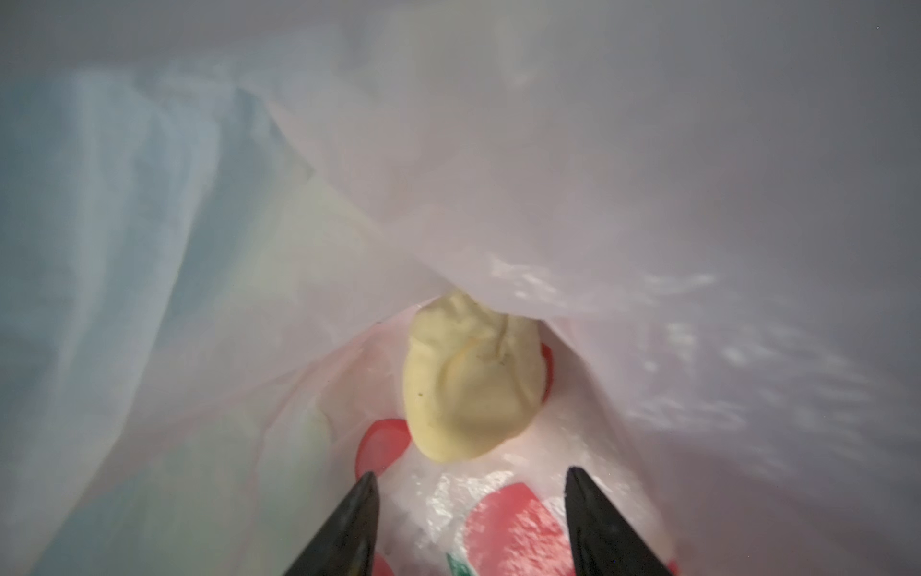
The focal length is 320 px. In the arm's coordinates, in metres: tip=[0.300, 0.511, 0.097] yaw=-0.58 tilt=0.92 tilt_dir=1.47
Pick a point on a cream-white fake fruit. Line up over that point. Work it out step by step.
Cream-white fake fruit: pixel (458, 404)
Where the gripper would land: (547, 456)
Offset right in the image ≈ -0.021 m
Offset up in the image ≈ 0.022 m
Image right, in the arm's axes = (cos(yaw), sin(yaw)) = (cos(-0.58), sin(-0.58)) = (0.836, -0.548)
Image up, in the arm's axes = (-sin(yaw), cos(yaw)) = (0.548, 0.836)
Move = offset right * image right + offset up * image up = -0.021 * (0.836, -0.548) + 0.022 * (0.548, 0.836) = (-0.005, 0.030) m
New position = tip + move = (0.300, 0.511) + (-0.005, 0.030) = (0.295, 0.541) m
Distance to move = sqrt((-0.005)^2 + 0.030^2) = 0.030 m
Lined up before the move (within 0.02 m)? 0.030 >= 0.02, so no
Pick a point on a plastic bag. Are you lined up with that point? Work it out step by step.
Plastic bag: pixel (698, 210)
Where the gripper would land: (547, 456)
Offset right in the image ≈ 0.081 m
Offset up in the image ≈ 0.103 m
Image right, in the arm's axes = (cos(yaw), sin(yaw)) = (cos(-0.58), sin(-0.58)) = (0.836, -0.548)
Image up, in the arm's axes = (-sin(yaw), cos(yaw)) = (0.548, 0.836)
Move = offset right * image right + offset up * image up = 0.081 * (0.836, -0.548) + 0.103 * (0.548, 0.836) = (0.124, 0.042) m
New position = tip + move = (0.300, 0.511) + (0.124, 0.042) = (0.424, 0.553) m
Distance to move = sqrt(0.124^2 + 0.042^2) = 0.131 m
Lined up (within 0.02 m)? 0.131 >= 0.02, so no
